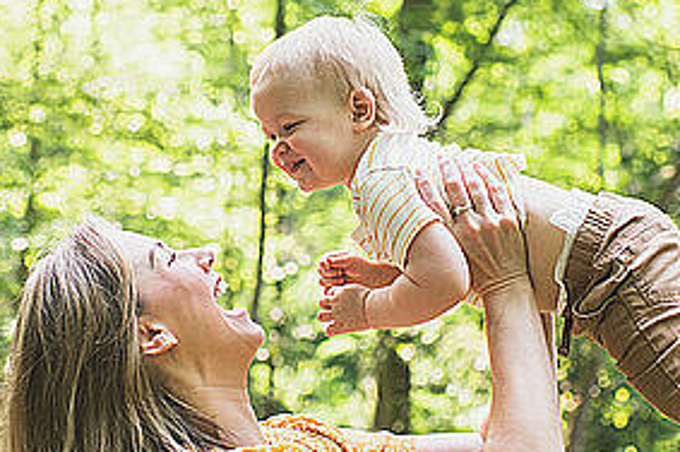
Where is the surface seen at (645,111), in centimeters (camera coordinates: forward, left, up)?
(900, -211, 79)

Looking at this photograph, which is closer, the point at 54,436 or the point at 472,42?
the point at 54,436

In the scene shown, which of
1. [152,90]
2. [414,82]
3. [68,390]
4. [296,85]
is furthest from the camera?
[152,90]

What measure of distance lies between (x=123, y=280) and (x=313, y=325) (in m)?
5.80

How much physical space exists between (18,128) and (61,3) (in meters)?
0.85

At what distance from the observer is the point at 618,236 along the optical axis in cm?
187

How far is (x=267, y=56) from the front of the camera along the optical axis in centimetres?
209

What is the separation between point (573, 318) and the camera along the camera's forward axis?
1.93m

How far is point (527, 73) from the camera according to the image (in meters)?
7.35

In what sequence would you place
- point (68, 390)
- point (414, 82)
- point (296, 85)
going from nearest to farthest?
point (68, 390)
point (296, 85)
point (414, 82)

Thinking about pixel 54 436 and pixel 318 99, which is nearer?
pixel 54 436

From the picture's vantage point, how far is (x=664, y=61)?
312 inches

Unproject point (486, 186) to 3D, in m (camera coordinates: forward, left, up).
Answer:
(1.79, -0.20, 0.05)

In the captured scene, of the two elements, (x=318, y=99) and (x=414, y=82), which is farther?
(x=414, y=82)

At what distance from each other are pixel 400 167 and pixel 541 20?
18.1ft

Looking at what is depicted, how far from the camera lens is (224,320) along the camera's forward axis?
1673 millimetres

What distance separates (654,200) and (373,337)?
1.73 metres

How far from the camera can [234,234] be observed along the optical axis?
24.3 feet

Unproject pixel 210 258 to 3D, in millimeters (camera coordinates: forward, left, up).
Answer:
(1741, 172, -43)

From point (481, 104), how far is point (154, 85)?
1861mm

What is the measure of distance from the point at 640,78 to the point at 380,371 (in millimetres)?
3249

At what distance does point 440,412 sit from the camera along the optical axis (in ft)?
25.4

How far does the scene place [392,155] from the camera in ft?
6.37
